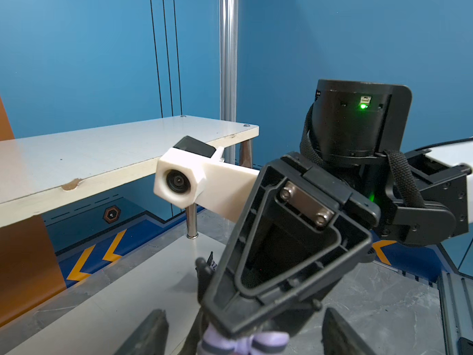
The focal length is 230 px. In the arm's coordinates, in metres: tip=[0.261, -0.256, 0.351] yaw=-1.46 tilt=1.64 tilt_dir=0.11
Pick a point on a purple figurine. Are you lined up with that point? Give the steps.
Purple figurine: pixel (244, 347)
Spot straight below the gripper: (242, 322)
Gap right in the picture ≈ 0.001 m
Gap up in the picture ≈ -0.011 m
Picture right, in the arm's axes = (cos(yaw), sin(yaw)) = (cos(-1.46), sin(-1.46)) = (0.111, -0.994)
Picture up, in the arm's axes = (-sin(yaw), cos(yaw)) = (0.994, 0.111)
Move = gap right × picture right + gap up × picture up = 0.001 × (0.111, -0.994) + (-0.011) × (0.994, 0.111) = (-0.011, -0.002) m
Target = tip + move = (0.261, -0.256) + (-0.011, -0.002) = (0.250, -0.258) m
Distance to move = √((-0.011)² + (-0.002)²) = 0.011 m
Lined up (within 0.02 m)? 0.011 < 0.02, so yes
